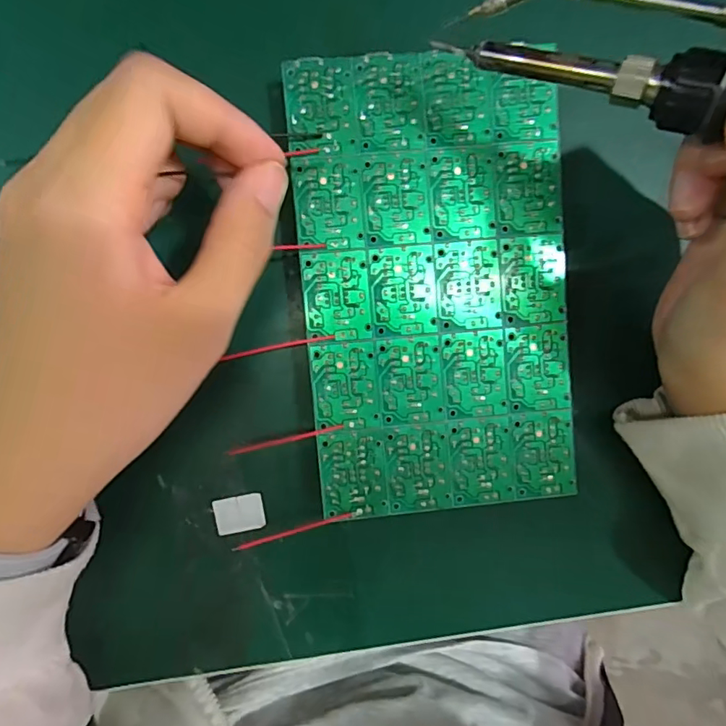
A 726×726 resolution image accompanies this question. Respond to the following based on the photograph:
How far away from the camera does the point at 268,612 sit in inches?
8.52

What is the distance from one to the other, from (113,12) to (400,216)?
0.223 m

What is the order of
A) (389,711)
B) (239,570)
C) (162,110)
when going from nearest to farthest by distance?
1. (162,110)
2. (239,570)
3. (389,711)

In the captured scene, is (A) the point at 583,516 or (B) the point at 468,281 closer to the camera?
(B) the point at 468,281

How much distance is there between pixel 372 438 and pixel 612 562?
0.125 meters

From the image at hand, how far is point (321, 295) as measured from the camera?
19.4cm

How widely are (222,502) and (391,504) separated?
70 millimetres

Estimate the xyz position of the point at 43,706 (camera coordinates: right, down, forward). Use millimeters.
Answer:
(-108, 116, 172)

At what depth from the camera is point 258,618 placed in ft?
0.710

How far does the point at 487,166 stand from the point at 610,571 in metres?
0.182

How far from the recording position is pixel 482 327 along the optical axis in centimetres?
19.9

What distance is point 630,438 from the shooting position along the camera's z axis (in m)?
0.204

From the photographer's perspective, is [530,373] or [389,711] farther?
[389,711]

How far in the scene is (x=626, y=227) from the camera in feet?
0.693

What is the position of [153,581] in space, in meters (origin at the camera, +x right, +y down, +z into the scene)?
(-0.087, 0.091, 0.211)

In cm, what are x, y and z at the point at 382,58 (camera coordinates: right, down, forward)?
(0.7, -11.3, 18.8)

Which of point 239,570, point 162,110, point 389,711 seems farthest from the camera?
point 389,711

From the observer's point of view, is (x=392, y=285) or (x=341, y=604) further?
(x=341, y=604)

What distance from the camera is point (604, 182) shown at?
213 mm

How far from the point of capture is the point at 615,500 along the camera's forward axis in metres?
0.221

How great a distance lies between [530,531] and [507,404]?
2.66 inches

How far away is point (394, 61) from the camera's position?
0.619 ft
